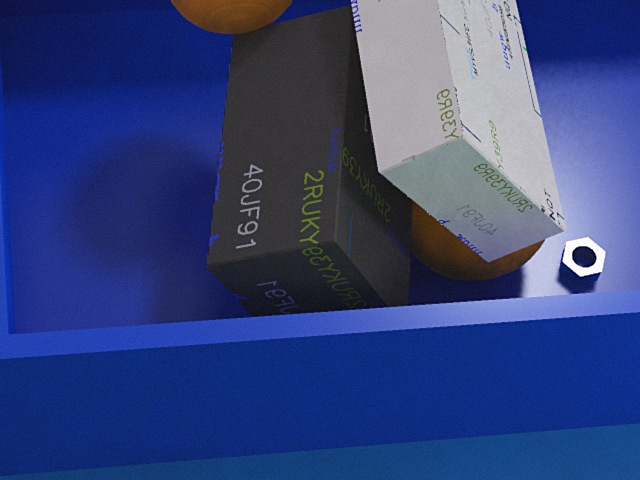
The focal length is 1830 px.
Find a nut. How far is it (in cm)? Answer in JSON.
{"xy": [585, 251], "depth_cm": 89.4}
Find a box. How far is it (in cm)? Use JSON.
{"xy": [305, 178], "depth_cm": 76.9}
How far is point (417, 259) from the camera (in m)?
0.888
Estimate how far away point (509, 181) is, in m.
0.752
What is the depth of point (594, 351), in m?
0.780
